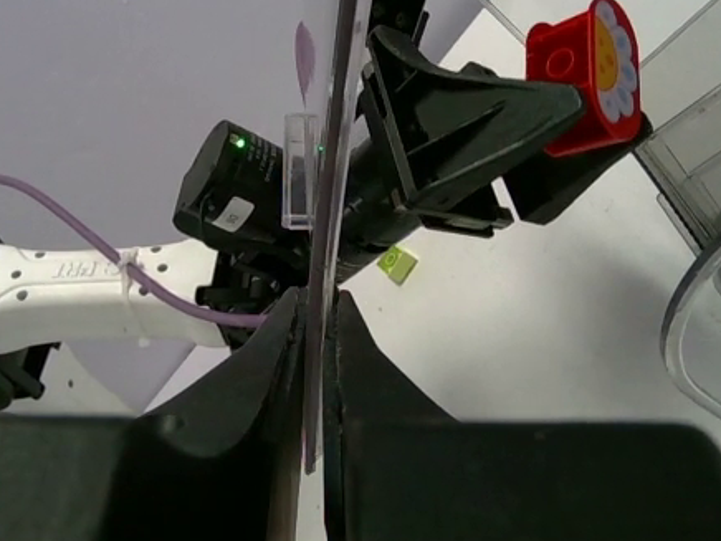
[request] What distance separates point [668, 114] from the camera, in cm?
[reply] ~38.3 centimetres
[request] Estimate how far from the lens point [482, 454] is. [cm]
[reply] ~3.4 centimetres
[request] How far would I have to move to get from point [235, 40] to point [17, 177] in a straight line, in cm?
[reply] ~33.1 centimetres
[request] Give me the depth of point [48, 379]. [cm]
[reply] ~53.7 centimetres
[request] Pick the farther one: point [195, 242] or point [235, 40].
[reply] point [235, 40]
